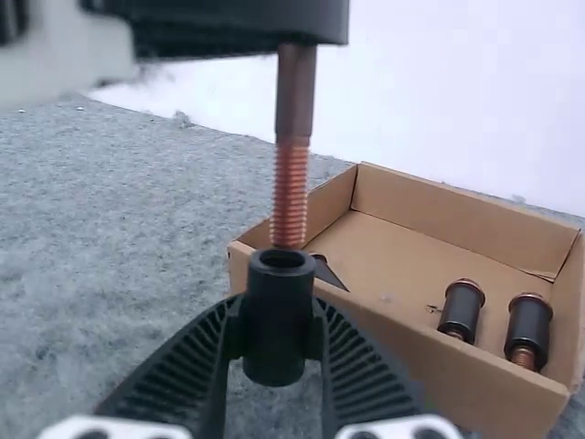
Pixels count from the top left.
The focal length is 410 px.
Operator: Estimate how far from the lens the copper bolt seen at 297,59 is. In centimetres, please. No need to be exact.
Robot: The camera is 10 centimetres from the copper bolt seen at 297,59.
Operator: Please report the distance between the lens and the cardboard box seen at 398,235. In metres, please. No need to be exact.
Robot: 0.30 metres, roughly.
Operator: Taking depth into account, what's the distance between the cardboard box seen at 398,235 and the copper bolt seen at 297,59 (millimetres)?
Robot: Estimated: 226 millimetres.
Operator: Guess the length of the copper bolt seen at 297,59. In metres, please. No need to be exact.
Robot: It comes to about 0.05 metres.
